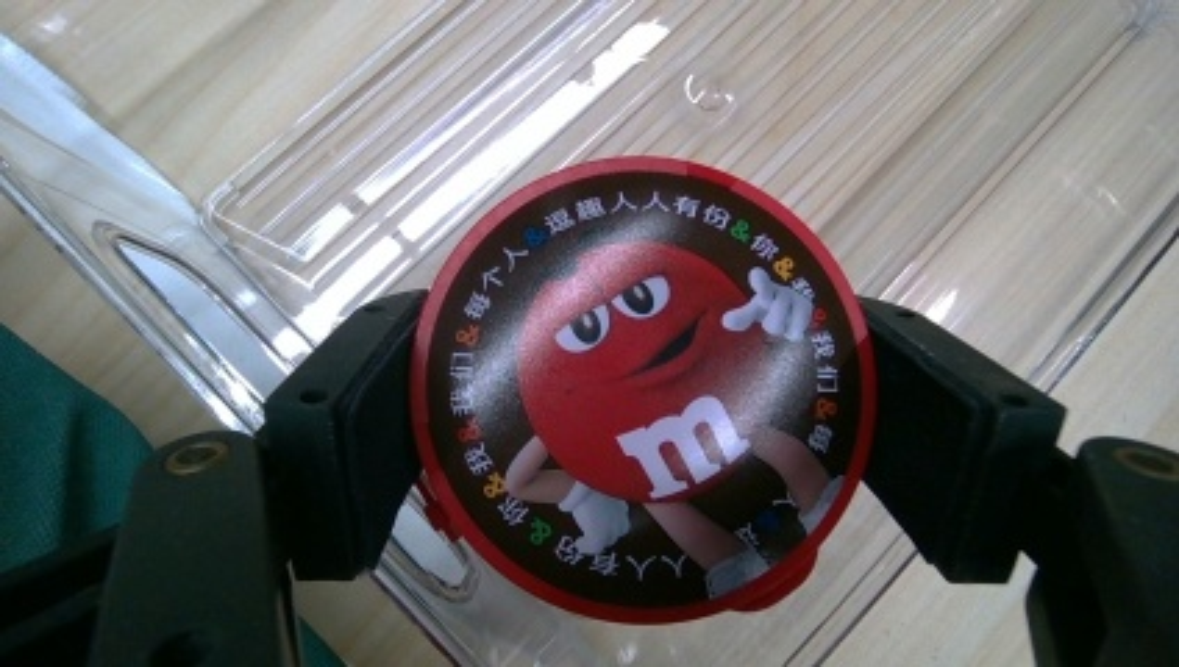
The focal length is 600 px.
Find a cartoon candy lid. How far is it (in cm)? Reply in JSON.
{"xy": [643, 384], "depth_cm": 7.7}
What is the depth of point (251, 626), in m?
0.047
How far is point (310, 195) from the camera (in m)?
0.165
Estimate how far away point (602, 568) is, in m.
0.075
